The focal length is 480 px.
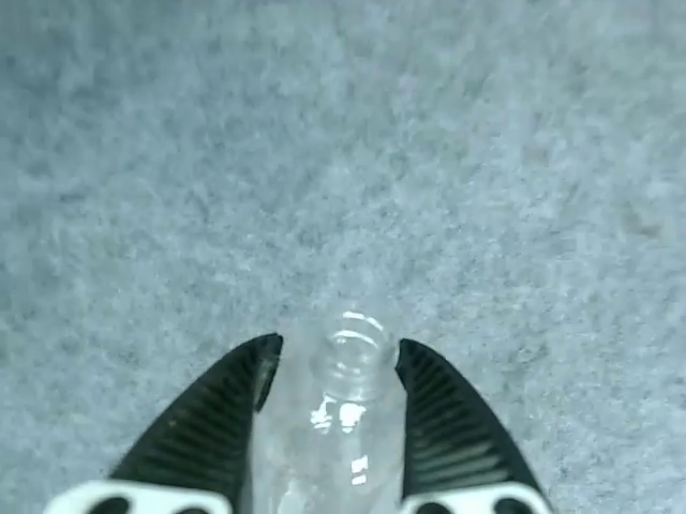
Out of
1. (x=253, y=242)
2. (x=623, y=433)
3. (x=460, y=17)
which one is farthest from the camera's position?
(x=623, y=433)

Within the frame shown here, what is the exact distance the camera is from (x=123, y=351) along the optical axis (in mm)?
184

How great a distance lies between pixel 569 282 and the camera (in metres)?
0.174

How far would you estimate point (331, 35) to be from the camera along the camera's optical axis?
0.146 m

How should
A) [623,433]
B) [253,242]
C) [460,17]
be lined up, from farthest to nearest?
1. [623,433]
2. [253,242]
3. [460,17]

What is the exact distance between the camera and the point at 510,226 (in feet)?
0.548

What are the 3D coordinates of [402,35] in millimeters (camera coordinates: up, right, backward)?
(67, 14, -146)

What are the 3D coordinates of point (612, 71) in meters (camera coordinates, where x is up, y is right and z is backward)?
(0.057, 0.079, -0.149)

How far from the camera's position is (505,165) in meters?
0.159

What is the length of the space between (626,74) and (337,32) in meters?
0.090

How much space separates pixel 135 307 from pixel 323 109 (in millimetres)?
99

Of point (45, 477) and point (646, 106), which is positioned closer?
point (646, 106)

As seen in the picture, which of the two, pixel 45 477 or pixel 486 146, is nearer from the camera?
pixel 486 146

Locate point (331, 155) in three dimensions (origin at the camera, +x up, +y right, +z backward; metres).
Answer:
(0.033, -0.008, -0.158)

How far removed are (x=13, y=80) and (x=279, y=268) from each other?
0.333 feet

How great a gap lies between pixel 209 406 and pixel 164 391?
0.365 ft

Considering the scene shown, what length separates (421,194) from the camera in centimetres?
16.3

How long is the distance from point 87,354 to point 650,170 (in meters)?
0.211

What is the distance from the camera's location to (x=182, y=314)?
7.04 inches

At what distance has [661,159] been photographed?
159 millimetres

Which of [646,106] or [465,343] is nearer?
[646,106]

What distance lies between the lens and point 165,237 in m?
0.168

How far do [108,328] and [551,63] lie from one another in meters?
0.177
